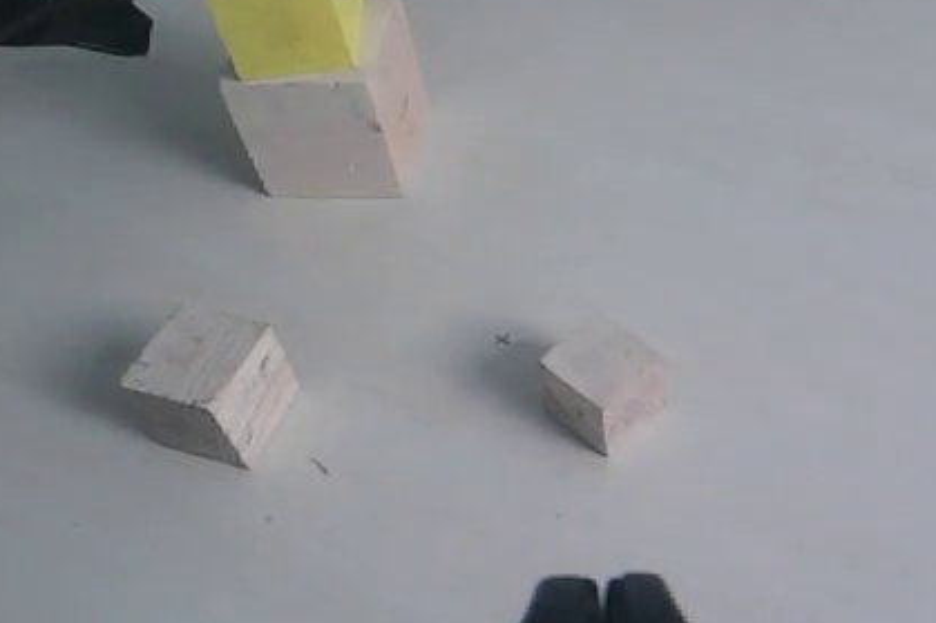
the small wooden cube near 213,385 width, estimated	2.6 in
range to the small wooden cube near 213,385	18.8 in
